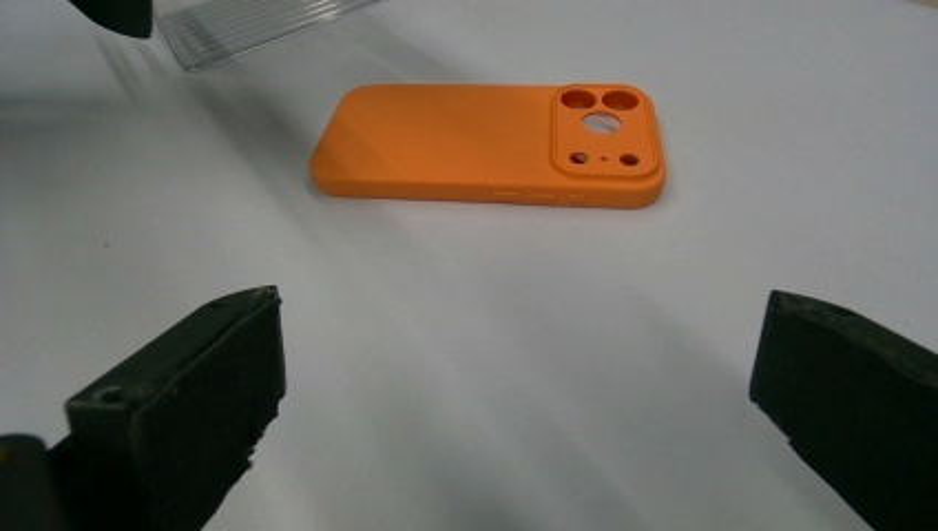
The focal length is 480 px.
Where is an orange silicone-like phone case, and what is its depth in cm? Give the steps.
Location: (450, 142)
Edges: (317, 146), (660, 146)
Apparent size = 660 - 317 = 343 px
Physical size: about 14.9 cm
Depth = focal length * physical size / apparent size = 480 * 14.9 / 343 = 20.9 cm
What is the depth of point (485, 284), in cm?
17.7
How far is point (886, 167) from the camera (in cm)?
20.0
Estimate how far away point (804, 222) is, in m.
0.18
